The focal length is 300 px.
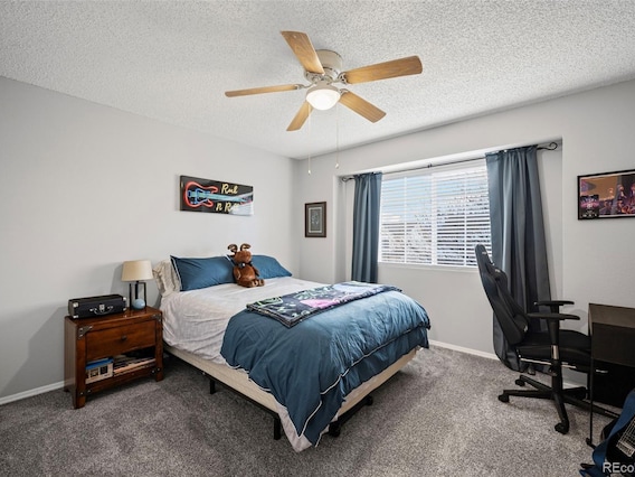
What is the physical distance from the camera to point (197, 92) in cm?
255

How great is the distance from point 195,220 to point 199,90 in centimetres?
153

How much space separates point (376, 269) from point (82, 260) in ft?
10.8

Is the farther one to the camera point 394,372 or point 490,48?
point 394,372

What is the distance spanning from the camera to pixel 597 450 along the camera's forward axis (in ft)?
4.85

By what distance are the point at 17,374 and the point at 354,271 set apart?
11.6 feet

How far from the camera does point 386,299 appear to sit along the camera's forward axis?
2528 mm

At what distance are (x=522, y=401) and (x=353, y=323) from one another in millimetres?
1556

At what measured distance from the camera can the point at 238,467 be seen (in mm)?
1658

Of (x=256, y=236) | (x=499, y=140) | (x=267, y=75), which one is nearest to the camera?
(x=267, y=75)

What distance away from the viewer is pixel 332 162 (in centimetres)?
436

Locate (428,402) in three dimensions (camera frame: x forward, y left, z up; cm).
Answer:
(231, -87, -128)

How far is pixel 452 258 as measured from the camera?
3542 millimetres

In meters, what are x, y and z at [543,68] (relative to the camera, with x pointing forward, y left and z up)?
(2.19, -1.68, 1.26)

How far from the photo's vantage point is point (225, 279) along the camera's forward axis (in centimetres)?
330

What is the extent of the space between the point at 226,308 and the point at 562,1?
112 inches

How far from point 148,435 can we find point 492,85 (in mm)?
3646

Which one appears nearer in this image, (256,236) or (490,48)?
(490,48)

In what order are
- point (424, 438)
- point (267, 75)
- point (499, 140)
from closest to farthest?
point (424, 438) < point (267, 75) < point (499, 140)

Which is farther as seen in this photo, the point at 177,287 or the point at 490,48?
the point at 177,287

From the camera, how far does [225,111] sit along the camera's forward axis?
294 cm

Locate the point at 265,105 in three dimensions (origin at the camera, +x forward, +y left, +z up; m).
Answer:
(2.80, 0.50, 1.26)

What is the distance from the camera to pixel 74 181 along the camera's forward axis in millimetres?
2645
